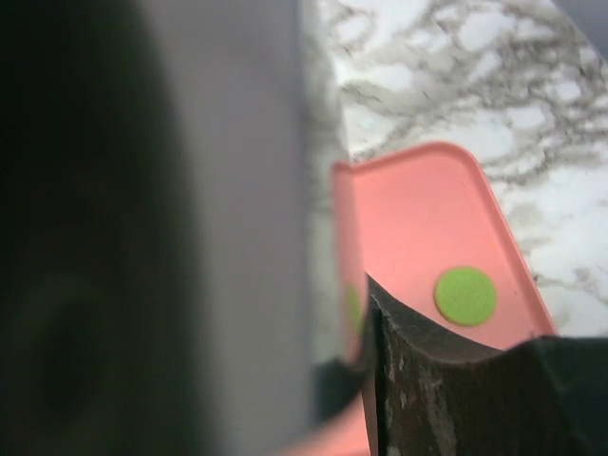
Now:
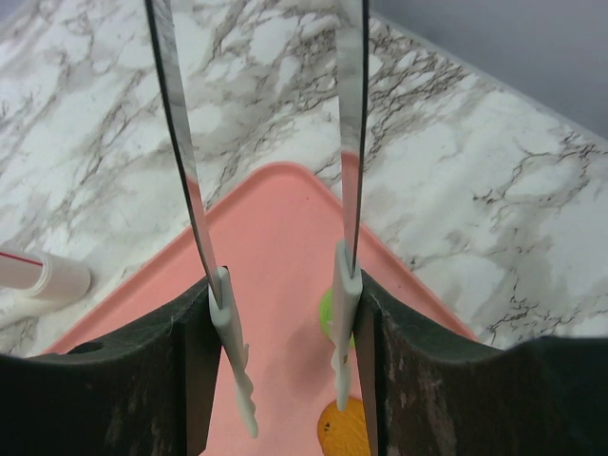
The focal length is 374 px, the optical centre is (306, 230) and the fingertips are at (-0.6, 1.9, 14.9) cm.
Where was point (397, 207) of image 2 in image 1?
[540, 227]
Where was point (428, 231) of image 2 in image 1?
[560, 258]
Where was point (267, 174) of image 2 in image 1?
[435, 149]
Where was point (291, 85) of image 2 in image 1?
[485, 78]
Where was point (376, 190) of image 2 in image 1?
[527, 204]
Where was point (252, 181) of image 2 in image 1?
[418, 150]
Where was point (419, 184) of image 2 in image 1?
[569, 216]
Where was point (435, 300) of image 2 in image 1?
[546, 316]
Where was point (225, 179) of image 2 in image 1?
[394, 137]
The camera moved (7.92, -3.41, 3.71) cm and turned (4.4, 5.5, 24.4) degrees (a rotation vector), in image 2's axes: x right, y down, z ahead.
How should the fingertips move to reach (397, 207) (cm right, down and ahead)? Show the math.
In image 1: (540, 227)
Lens distortion: small
Without the rotation = (540, 227) rotated by (-4.4, -5.5, -24.4) degrees = (478, 171)
Disparity in x = 478 - 397 = 81 px
Pixels from centre = 478 - 306 = 172 px
Depth = (focal length * move right - pixels from centre * move ahead) / disparity = (374 * 7.92 - 172 * 3.71) / 81 = (2962.08 - 638.12) / 81 = 2323.96 / 81 = 28.7 cm
Right of the camera = (x - centre x) * depth / focal length = (397 - 306) * 28.7 / 374 = 7.0 cm
Down from the camera = (y - centre y) * depth / focal length = (207 - 230) * 28.7 / 374 = -1.8 cm
Offset = (right, down, depth) - fingertips = (7.0, -1.8, 28.7) - (-0.6, 1.9, 14.9) = (7.6, -3.7, 13.8) cm
Would closing now pinch that exact spot? no
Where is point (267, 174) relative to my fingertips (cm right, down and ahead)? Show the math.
In image 1: (435, 149)
Lens distortion: small
Without the rotation = (435, 149) rotated by (-4.4, -5.5, -24.4) degrees = (358, 143)
Disparity in x = 358 - 267 = 91 px
Pixels from centre = 358 - 306 = 52 px
Depth = (focal length * move right - pixels from centre * move ahead) / disparity = (374 * 7.92 - 52 * 3.71) / 91 = (2962.08 - 192.92) / 91 = 2769.16 / 91 = 30.4 cm
Right of the camera = (x - centre x) * depth / focal length = (267 - 306) * 30.4 / 374 = -3.2 cm
Down from the camera = (y - centre y) * depth / focal length = (174 - 230) * 30.4 / 374 = -4.6 cm
Offset = (right, down, depth) - fingertips = (-3.2, -4.6, 30.4) - (-0.6, 1.9, 14.9) = (-2.6, -6.5, 15.5) cm
Would closing now pinch that exact spot? no
